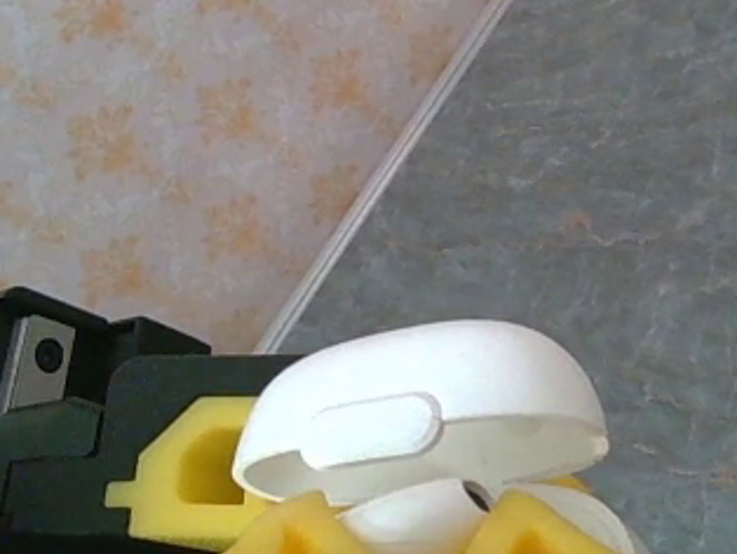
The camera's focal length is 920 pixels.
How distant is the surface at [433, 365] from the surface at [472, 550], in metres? 0.025 m or so.
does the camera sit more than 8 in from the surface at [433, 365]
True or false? false
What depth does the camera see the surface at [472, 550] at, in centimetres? I'd estimate 8.2 cm.
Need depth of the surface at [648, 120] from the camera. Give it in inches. 21.1 in, roughly.
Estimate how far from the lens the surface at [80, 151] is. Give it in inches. It's about 25.1 in away.
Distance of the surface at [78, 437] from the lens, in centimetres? About 14.2 cm from the camera.
